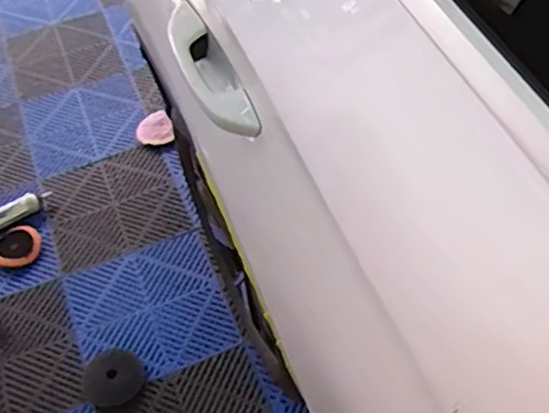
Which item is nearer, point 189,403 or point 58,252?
point 189,403

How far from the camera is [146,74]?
86.85 inches

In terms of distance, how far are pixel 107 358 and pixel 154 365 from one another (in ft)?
0.375

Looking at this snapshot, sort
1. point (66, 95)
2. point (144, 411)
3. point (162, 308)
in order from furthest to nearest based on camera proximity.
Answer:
point (66, 95)
point (162, 308)
point (144, 411)

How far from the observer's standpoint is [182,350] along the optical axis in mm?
1596

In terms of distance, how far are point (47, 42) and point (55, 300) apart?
103.3 centimetres

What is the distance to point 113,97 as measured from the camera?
6.998 feet

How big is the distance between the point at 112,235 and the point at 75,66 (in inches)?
30.86

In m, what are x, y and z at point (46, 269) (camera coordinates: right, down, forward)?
(-0.611, 0.170, 1.726)

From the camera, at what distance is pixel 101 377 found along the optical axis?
1.528 m

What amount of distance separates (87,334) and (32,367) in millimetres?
148

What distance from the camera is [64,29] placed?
91.19 inches

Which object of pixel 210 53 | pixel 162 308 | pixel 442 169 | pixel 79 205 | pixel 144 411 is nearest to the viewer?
pixel 210 53

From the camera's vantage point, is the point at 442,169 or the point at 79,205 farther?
the point at 79,205

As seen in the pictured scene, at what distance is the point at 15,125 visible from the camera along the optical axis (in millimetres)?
2076

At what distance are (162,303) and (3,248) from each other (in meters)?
0.463

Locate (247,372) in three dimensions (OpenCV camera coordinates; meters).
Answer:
(-0.065, 0.401, 1.559)

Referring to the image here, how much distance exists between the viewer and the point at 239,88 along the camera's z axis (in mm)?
687

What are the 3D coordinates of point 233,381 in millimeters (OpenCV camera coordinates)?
(-98, 422, 1547)

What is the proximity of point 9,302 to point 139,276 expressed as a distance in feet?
1.100

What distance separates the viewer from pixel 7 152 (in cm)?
202.9

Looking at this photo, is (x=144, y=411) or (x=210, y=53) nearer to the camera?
(x=210, y=53)

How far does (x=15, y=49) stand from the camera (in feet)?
7.618
